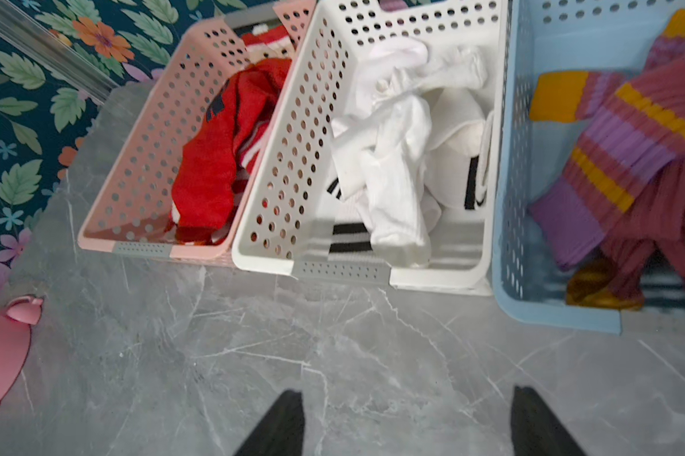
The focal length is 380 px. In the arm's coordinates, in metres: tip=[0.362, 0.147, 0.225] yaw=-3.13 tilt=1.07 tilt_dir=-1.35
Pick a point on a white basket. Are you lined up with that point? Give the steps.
White basket: pixel (284, 235)
Spot straight below the gripper: (513, 438)
Error right in the image: about -0.181 m
Error up in the image: about 0.153 m
Image right, in the arm's axes = (cos(yaw), sin(yaw)) = (cos(-3.13), sin(-3.13)) = (-1.000, -0.012)
Image up, in the arm's axes = (-sin(yaw), cos(yaw)) = (0.012, -1.000)
Move = error right * image right + error up * image up = -0.181 * (-1.000, -0.012) + 0.153 * (0.012, -1.000) = (0.183, -0.151) m
Goal = tip + move = (0.362, 0.147) + (0.183, -0.151) = (0.545, -0.004) m
Distance to move = sqrt(0.183^2 + (-0.151)^2) = 0.237 m
Lined up (within 0.02 m)? 0.237 >= 0.02, so no
